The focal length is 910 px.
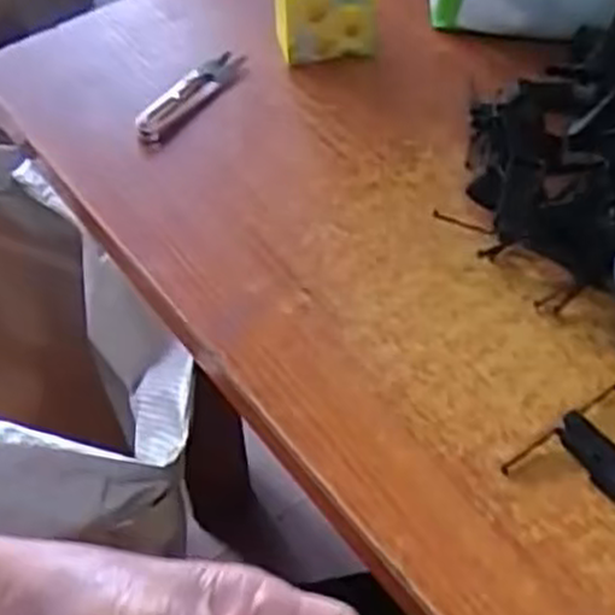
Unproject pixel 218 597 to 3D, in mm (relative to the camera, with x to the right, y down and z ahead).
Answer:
(-33, 108, 331)

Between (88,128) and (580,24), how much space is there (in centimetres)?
33.0

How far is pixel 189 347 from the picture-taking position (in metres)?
0.529

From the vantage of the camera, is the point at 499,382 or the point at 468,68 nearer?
the point at 499,382

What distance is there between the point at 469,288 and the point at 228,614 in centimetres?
26.6

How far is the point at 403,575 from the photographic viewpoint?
0.417 metres

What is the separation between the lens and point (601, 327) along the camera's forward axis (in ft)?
1.667

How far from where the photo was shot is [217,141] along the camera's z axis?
1.972 ft

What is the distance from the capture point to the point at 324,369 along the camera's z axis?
48.9 cm

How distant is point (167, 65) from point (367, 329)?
0.835ft

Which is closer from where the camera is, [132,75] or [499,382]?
[499,382]

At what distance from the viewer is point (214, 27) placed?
0.678m

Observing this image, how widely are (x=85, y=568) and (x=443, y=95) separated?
42.1 cm

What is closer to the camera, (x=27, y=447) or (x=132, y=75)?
(x=27, y=447)

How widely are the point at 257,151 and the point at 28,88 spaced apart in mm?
170

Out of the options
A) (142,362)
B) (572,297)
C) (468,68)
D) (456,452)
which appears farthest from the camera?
(468,68)

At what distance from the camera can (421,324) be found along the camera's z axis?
1.693 ft

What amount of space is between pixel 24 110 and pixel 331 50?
8.39 inches

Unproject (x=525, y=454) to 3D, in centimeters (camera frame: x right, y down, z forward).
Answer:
(11.1, 7.5, 46.2)

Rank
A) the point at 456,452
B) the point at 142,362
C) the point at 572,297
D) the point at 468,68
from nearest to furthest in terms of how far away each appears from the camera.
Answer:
the point at 456,452
the point at 572,297
the point at 142,362
the point at 468,68

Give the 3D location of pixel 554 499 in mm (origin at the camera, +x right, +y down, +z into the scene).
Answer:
(121, 95, 444)

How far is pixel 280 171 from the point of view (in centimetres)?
58.6

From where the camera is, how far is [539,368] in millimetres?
493
